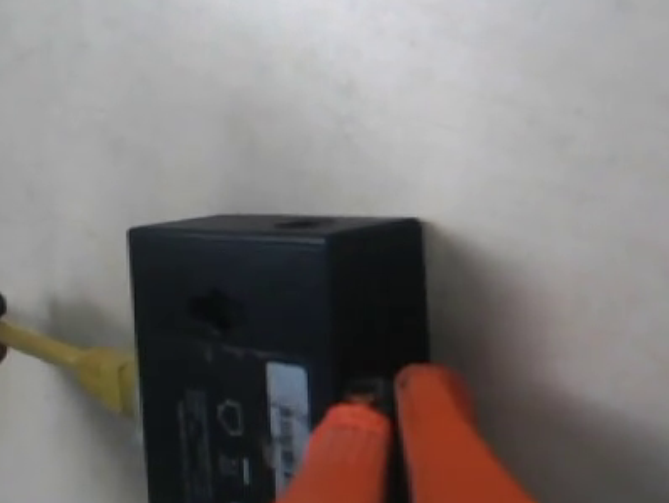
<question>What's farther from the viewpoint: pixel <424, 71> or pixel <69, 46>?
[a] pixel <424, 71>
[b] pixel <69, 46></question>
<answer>b</answer>
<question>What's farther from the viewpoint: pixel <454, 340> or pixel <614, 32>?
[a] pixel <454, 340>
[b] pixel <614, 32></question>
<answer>a</answer>
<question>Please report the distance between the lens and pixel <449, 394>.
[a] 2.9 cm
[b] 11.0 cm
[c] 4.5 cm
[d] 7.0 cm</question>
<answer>b</answer>
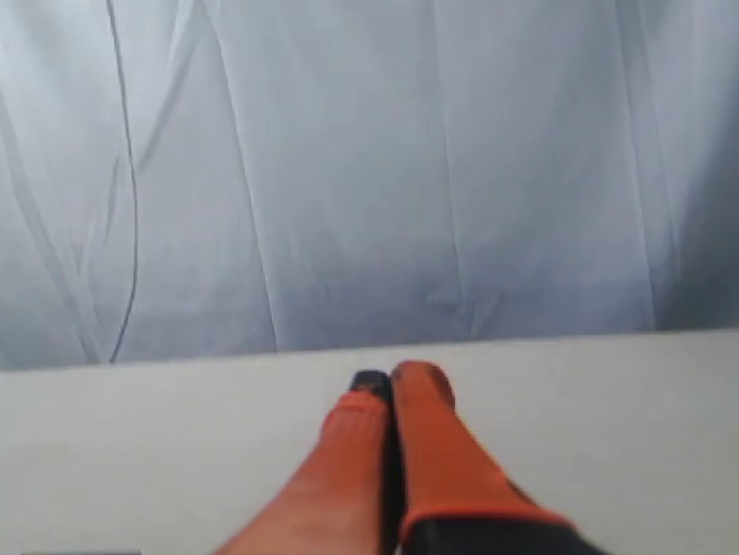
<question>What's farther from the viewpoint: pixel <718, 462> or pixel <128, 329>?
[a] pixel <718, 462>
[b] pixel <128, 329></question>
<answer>b</answer>
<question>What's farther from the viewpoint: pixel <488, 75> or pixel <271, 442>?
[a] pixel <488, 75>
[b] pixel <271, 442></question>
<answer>a</answer>
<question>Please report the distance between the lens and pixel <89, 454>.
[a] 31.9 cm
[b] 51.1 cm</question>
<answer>b</answer>
